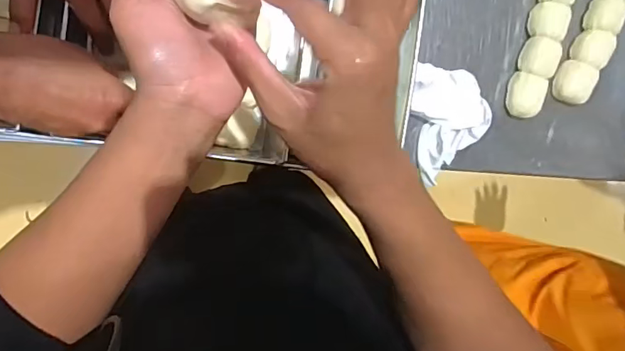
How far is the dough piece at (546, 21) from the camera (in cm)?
58.8
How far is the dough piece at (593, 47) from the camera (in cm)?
59.7
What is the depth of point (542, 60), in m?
0.574
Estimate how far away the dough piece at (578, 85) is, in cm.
59.6
